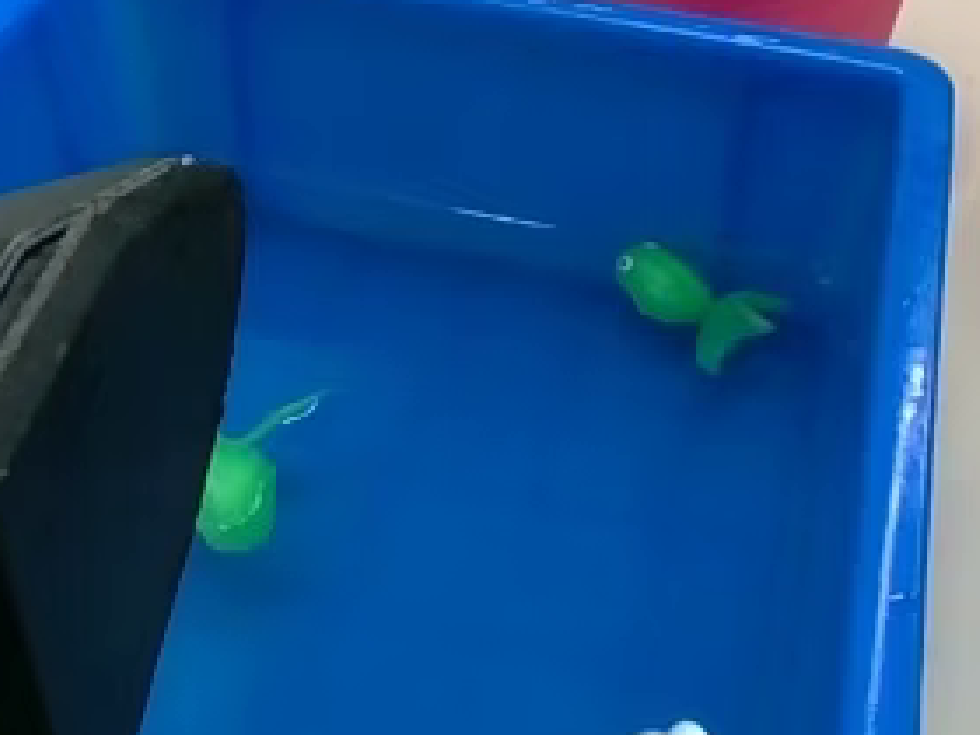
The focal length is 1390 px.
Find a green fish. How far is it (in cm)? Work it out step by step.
Location: (656, 274)
Edge pixels: (641, 244), (745, 338)
Apparent size = √((745 − 641)² + (338 − 244)²) = 140 px
Real size ≈ 3.1 cm
Depth = focal length × real size / apparent size = 1390 × 3.1 / 140 = 30.8 cm
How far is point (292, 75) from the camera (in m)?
0.313
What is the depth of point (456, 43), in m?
0.305
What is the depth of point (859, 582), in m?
0.191
